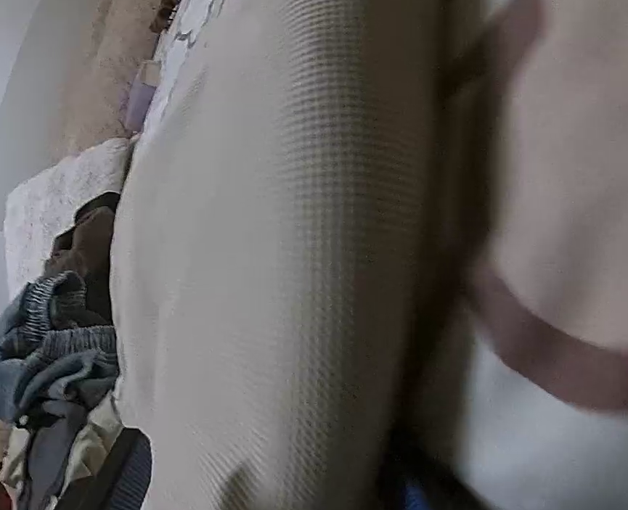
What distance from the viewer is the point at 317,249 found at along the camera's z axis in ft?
0.295

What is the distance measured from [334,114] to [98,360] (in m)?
0.480

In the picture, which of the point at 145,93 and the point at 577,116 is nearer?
the point at 577,116

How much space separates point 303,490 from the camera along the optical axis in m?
0.085

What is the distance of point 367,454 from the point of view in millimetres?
90

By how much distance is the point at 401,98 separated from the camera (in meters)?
0.096

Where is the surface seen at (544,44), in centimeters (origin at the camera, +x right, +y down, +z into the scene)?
(5.5, -5.1, 8.8)

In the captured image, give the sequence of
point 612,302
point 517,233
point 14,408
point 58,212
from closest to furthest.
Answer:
point 612,302, point 517,233, point 14,408, point 58,212

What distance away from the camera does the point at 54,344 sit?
1.569 ft

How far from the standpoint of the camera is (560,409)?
0.071 metres

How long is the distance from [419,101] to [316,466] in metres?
0.085

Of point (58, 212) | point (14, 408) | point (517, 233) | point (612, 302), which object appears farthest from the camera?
point (58, 212)

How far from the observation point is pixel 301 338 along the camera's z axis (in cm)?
8.9

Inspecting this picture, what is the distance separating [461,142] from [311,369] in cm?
6.7

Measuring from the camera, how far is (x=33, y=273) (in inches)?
30.28

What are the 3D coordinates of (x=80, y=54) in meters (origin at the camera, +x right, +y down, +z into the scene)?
(-0.602, -0.573, 1.013)

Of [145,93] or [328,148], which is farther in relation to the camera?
[145,93]

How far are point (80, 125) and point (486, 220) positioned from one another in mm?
1067

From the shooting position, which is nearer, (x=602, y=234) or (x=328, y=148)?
(x=602, y=234)

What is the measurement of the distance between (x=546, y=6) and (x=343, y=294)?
0.288 ft

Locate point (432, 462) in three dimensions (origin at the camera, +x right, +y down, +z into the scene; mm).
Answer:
(28, 46, 91)

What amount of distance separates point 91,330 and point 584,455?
0.536 metres

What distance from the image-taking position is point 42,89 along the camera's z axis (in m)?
1.099
